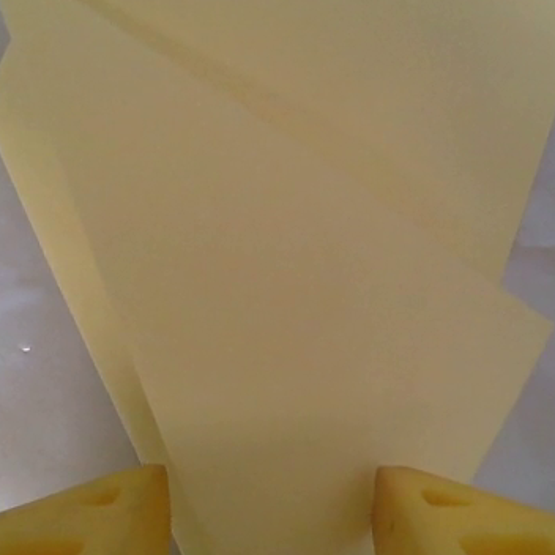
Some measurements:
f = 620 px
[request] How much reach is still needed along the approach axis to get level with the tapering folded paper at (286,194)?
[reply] 1.4 in
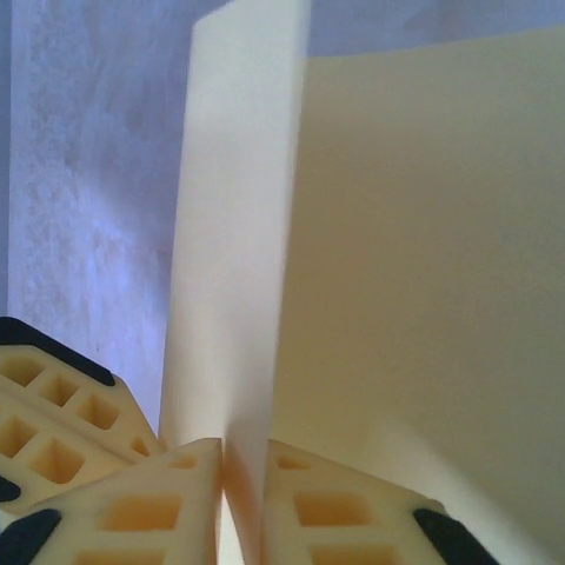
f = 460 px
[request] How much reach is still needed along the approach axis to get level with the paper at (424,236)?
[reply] 1.0 in
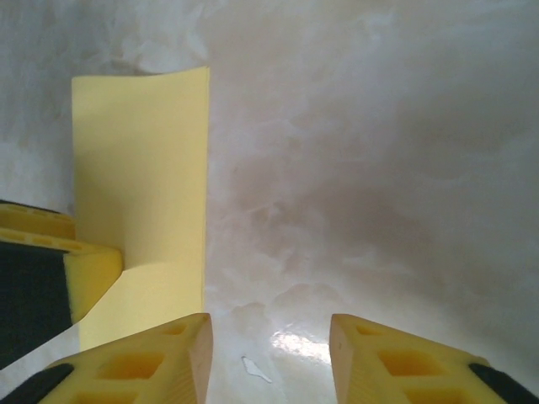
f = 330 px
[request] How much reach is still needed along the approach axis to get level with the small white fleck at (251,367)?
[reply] 1.2 in
